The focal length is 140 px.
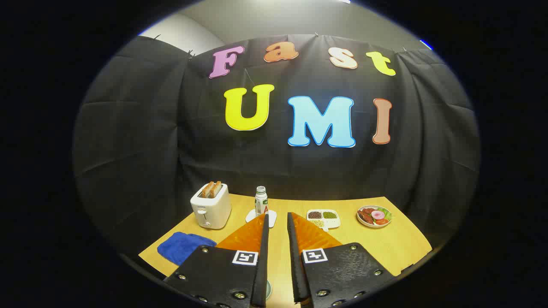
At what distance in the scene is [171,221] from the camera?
743mm

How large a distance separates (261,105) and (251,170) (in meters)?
0.432

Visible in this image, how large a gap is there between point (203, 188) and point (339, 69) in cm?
105.1

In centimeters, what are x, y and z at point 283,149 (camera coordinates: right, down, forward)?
(3.3, -6.4, 76.9)

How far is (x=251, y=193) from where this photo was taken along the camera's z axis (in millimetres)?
864

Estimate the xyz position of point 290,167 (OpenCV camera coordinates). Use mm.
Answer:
(70, 51, 789)

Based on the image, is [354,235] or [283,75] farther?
[283,75]

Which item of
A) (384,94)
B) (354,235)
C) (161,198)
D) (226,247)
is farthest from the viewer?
(161,198)

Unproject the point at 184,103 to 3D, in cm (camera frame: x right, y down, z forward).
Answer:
(-66.8, -46.1, 77.0)

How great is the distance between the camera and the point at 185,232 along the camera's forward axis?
43.0cm

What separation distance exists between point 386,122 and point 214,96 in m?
1.099

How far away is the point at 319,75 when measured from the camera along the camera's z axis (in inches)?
25.35

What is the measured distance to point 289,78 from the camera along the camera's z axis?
0.671m

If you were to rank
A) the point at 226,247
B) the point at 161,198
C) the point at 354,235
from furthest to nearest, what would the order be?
1. the point at 161,198
2. the point at 354,235
3. the point at 226,247

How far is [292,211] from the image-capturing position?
2.292ft

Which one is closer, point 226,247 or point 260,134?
point 226,247

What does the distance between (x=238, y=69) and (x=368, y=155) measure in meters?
1.005

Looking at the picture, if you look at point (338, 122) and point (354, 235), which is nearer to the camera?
point (354, 235)

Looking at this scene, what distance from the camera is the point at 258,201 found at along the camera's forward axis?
0.558 m

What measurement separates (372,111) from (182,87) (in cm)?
133.2

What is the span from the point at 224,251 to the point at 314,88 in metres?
0.831

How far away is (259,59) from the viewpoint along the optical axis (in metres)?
0.657

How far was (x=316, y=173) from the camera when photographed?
78.1cm
